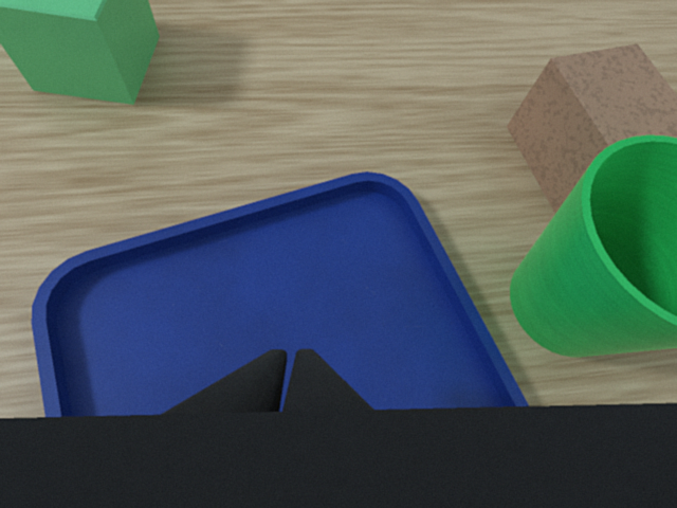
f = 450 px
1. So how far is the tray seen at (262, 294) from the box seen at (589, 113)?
17.4 centimetres
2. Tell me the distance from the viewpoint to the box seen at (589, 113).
20.8 centimetres
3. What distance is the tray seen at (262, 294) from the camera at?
20.8 centimetres
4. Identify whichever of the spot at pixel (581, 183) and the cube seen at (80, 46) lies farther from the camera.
The cube seen at (80, 46)
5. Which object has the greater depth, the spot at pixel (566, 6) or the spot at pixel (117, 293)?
The spot at pixel (566, 6)
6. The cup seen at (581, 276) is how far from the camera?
15.6 centimetres
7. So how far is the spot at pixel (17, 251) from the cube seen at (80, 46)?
10.2 centimetres
